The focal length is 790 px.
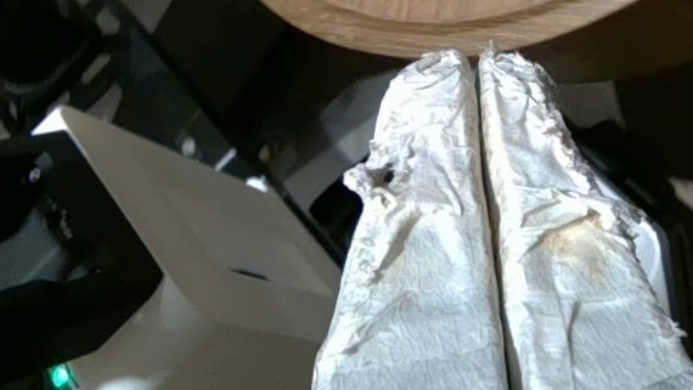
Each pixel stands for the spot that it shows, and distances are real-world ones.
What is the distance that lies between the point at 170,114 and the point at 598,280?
575mm

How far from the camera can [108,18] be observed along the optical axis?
684 millimetres

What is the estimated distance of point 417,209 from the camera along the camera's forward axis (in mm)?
90

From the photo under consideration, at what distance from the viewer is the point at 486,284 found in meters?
0.081

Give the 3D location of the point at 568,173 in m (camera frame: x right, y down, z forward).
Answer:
(0.027, -0.003, 0.094)

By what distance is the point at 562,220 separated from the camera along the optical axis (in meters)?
0.087

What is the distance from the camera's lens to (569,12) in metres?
0.301

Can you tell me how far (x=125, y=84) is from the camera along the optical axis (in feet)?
2.148

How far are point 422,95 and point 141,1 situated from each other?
716 millimetres

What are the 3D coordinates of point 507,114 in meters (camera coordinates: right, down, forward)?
(0.022, -0.011, 0.104)

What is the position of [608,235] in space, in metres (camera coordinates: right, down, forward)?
(0.029, 0.004, 0.086)

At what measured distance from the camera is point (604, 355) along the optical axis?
74mm

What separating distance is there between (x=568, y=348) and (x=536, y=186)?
0.075 feet

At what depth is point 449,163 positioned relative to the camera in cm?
9.6

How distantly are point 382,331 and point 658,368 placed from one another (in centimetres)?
2.6

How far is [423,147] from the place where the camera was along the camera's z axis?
9.9 cm
